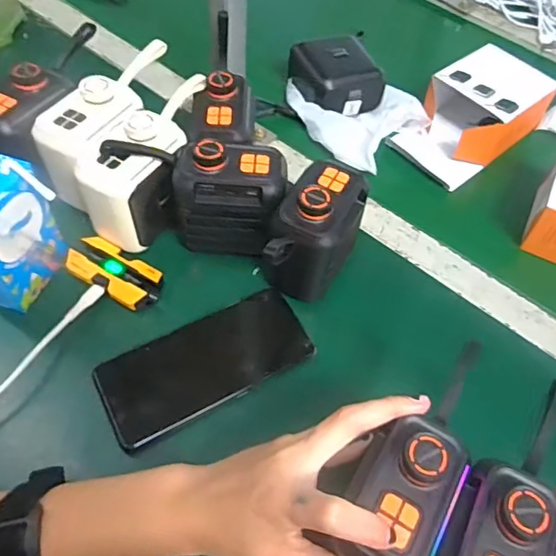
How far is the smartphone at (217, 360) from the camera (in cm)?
38.8
